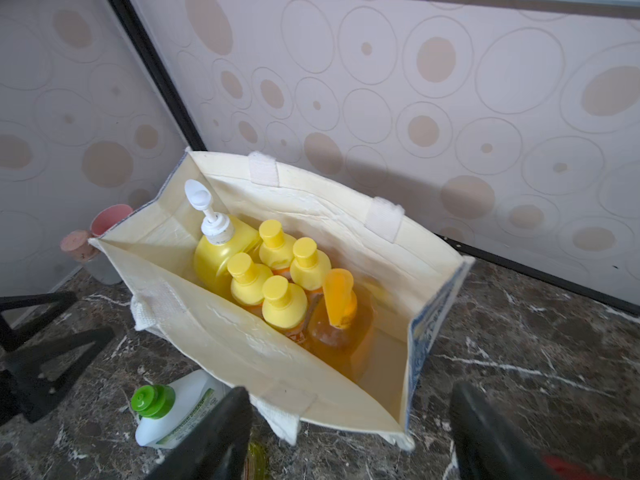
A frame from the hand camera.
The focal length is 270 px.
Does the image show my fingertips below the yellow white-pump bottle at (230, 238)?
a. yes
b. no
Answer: a.
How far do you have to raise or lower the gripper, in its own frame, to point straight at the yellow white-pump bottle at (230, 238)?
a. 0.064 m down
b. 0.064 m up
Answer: a.
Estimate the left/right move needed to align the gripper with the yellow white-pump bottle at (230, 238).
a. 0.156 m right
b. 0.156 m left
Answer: b.
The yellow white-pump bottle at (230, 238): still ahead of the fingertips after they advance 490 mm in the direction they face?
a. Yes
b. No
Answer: b.
